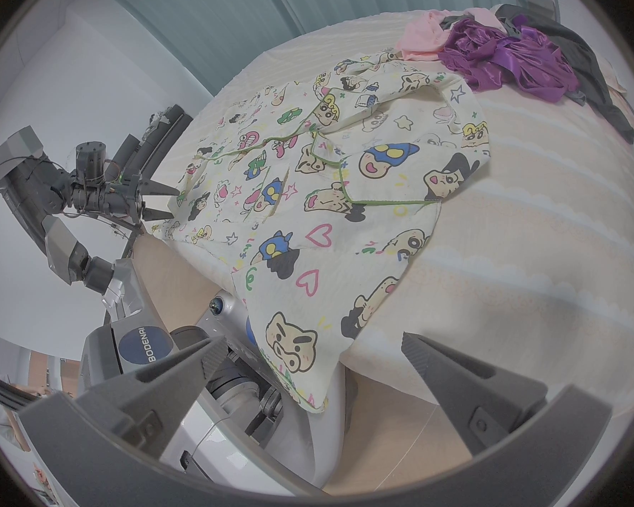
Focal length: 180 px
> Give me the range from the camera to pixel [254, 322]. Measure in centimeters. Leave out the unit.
16.0
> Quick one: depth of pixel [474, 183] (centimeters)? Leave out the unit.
13.1
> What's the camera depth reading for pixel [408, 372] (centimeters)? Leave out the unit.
11.6
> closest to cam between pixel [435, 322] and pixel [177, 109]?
pixel [435, 322]
